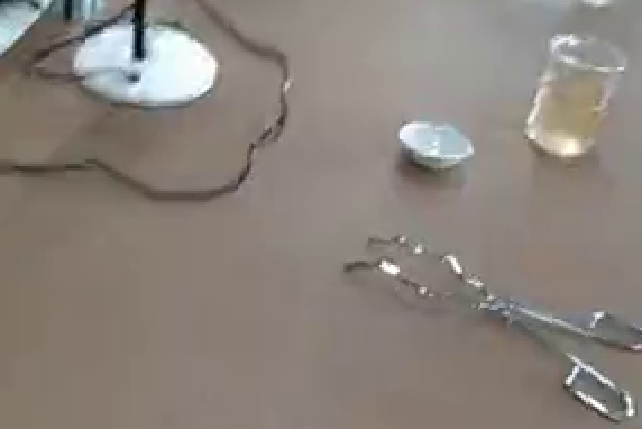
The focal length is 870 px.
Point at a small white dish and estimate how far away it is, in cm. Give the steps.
Location: (438, 147)
Edge pixels: (402, 145), (472, 145)
Apparent span = 472 − 402 = 70 px
True span ≈ 6.7 cm
Distance = focal length × true span ÷ apparent span = 870 × 6.7 ÷ 70 = 83.3 cm
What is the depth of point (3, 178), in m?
0.68
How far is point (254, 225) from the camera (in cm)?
68.9
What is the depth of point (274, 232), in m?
0.69
